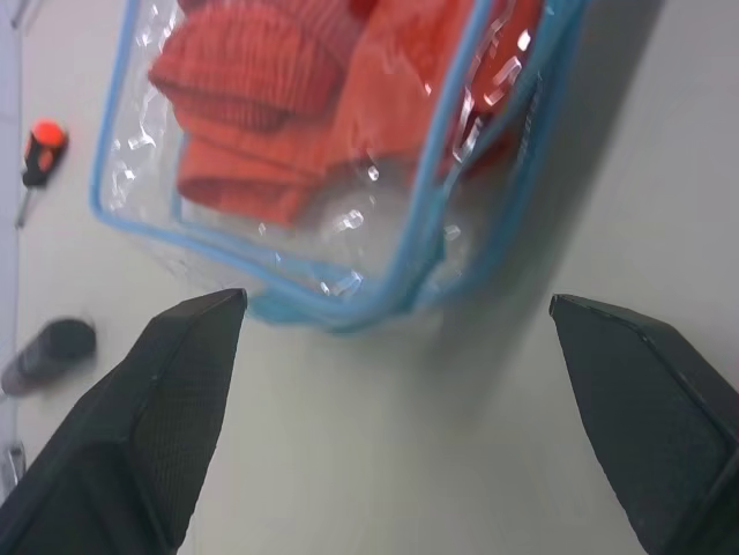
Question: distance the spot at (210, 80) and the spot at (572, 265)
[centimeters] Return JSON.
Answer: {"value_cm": 12.3}

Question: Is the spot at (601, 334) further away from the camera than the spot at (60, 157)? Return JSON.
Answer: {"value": false}

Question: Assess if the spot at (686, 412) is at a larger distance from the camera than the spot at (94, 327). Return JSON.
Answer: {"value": false}

